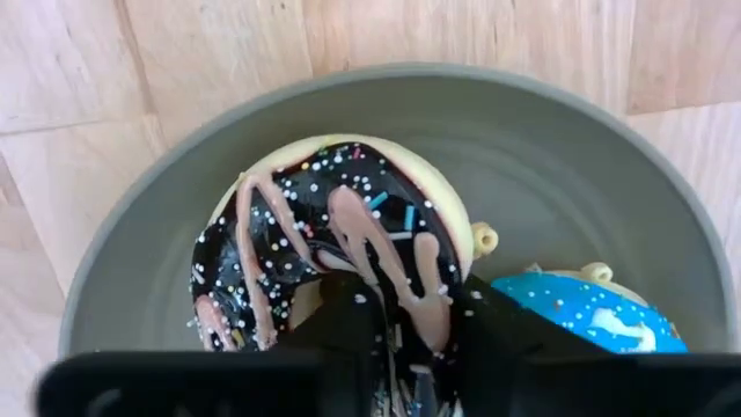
The gripper's vertical error to the grey plate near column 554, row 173, expressed in its own frame, is twenty-six millimetres up.
In the left-right direction, the grey plate is displaced from the claw by forty-five millimetres to the right.
The forward distance from the fingertips along the tool axis to the grey plate is fifteen millimetres.
